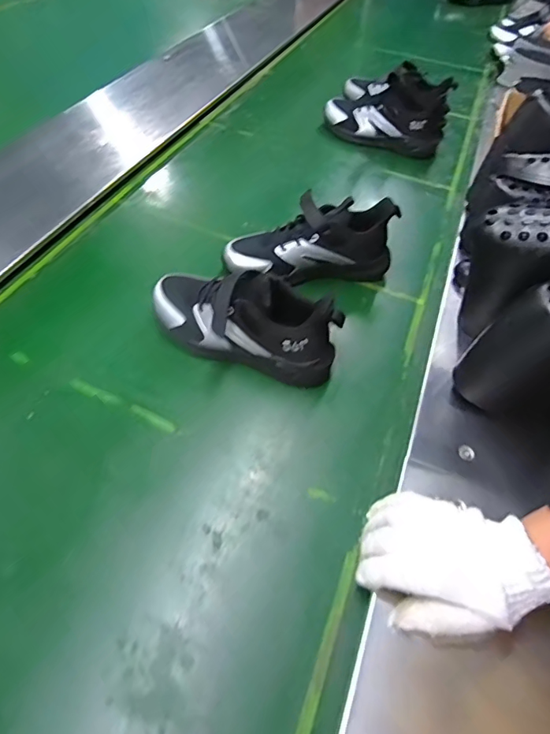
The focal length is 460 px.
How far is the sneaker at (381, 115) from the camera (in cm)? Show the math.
Edges: (326, 102), (444, 130)
Actual span across the view ≈ 25.0 cm
Apparent span = √((444 - 326)² + (130 - 102)²) = 121 px
Distance from the camera = focal length × actual span / apparent span = 460 × 25.0 / 121 = 95.0 cm
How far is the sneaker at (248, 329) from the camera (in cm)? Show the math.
Edges: (153, 289), (334, 348)
Actual span across the view ≈ 23.1 cm
Apparent span = √((334 - 153)² + (348 - 289)²) = 190 px
Distance from the camera = focal length × actual span / apparent span = 460 × 23.1 / 190 = 55.9 cm
